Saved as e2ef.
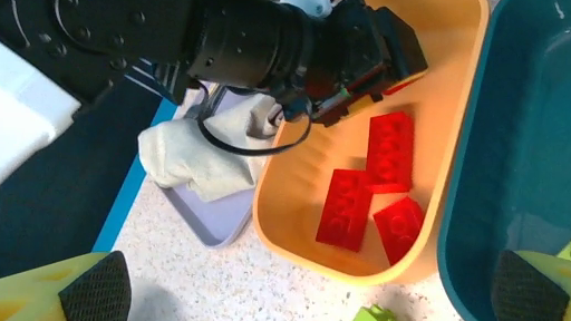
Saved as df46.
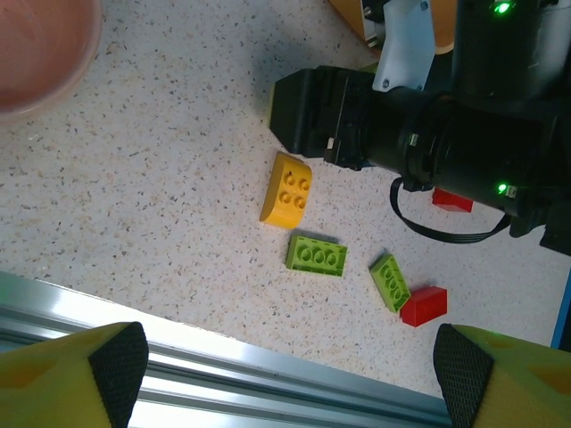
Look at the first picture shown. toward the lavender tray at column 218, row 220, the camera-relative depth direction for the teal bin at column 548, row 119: farther
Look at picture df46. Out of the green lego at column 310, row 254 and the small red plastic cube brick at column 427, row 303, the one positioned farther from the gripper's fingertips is the small red plastic cube brick.
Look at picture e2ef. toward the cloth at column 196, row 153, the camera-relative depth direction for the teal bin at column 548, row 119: farther
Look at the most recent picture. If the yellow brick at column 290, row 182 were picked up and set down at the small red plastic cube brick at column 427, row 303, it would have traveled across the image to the right.
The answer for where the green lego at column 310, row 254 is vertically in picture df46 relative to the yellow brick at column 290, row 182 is down.
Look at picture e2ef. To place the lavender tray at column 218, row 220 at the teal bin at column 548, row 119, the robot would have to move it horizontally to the right in the image.
